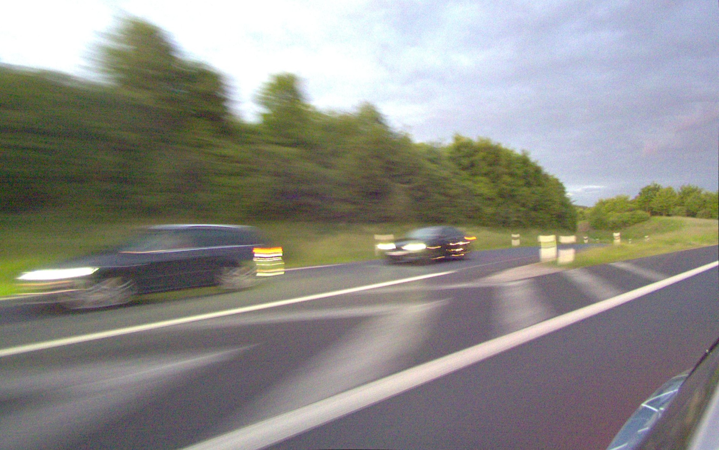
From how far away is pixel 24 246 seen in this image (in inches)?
409

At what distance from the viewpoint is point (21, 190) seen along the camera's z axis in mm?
13017

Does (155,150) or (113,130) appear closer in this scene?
(113,130)

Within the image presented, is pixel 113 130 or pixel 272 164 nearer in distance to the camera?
pixel 113 130

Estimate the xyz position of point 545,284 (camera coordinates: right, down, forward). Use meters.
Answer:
(4.58, 1.46, 8.92)

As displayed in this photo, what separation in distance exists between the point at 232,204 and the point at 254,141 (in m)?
5.42

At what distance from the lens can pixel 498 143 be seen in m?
41.0

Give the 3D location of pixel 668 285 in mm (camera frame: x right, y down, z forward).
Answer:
(7430, 1479, 8798)

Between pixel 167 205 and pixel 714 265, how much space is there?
69.1ft

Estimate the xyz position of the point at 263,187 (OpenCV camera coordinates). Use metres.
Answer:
(-4.56, -1.59, 18.56)

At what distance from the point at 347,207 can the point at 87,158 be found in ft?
40.9

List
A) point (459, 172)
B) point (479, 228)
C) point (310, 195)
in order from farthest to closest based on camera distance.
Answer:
point (459, 172) → point (479, 228) → point (310, 195)

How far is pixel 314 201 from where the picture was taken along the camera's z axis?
21.8 metres

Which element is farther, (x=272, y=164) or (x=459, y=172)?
(x=459, y=172)

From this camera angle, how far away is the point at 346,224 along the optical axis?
23.1 metres

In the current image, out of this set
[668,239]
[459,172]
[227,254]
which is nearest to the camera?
[227,254]

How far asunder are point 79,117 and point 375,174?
53.8 feet

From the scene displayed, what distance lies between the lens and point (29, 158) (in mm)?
12530

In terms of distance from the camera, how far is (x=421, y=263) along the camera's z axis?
46.6 feet

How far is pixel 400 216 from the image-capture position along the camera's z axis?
2806 centimetres

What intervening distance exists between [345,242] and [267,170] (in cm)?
532

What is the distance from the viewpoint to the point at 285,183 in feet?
64.5

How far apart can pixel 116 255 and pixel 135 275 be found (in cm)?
47
